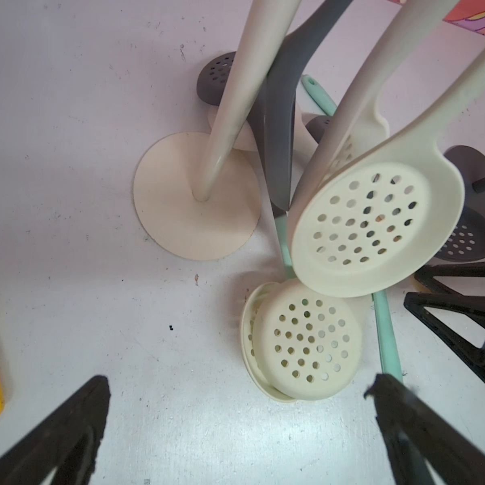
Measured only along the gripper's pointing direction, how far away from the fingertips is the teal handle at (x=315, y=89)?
36 cm.

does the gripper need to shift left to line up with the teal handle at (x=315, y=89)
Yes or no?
No.

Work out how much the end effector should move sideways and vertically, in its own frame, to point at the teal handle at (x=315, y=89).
11 cm right; 9 cm up.

